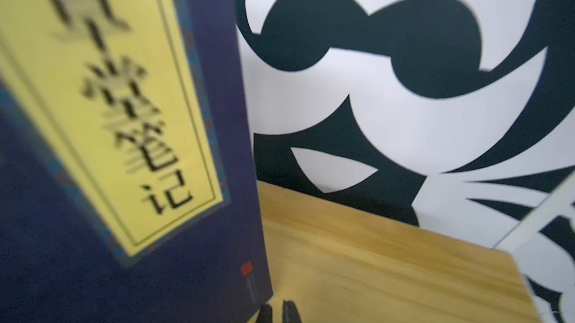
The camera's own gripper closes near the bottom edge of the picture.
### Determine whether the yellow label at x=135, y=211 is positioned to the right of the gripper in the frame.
nope

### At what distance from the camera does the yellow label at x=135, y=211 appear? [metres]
0.065

